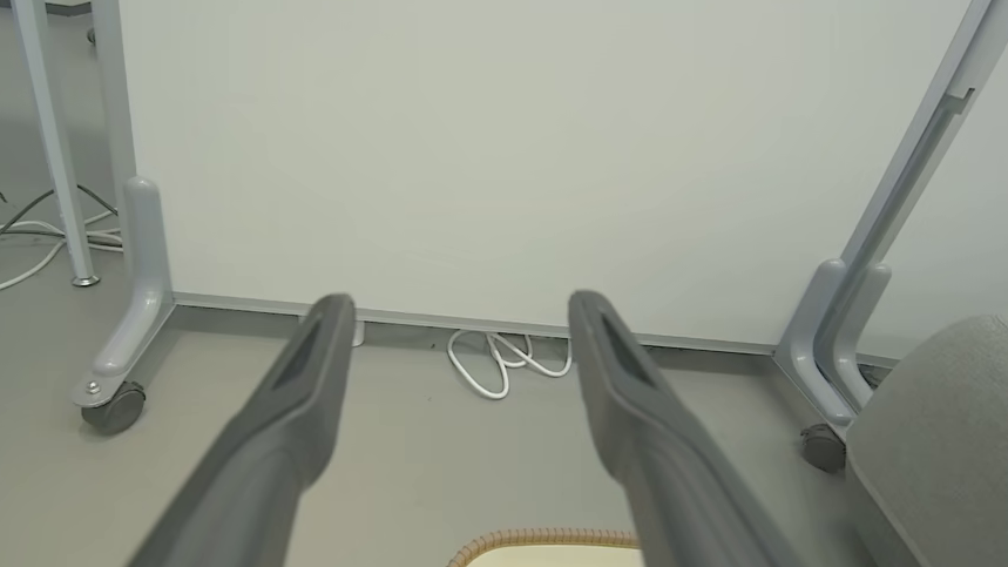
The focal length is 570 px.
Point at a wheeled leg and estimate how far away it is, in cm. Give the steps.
Pixel: (112, 398)
Edges: (103, 430), (159, 200)
Span in the image = √((159 - 103)² + (430 - 200)²) = 237 px
Actual span ≈ 28.4 cm
Distance = focal length · actual span / span in the image = 570 · 28.4 / 237 = 68.3 cm
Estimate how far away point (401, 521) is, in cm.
62.7
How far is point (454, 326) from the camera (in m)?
0.844
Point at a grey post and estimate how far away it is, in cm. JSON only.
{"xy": [816, 351], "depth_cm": 91.4}
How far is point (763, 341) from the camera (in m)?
0.901
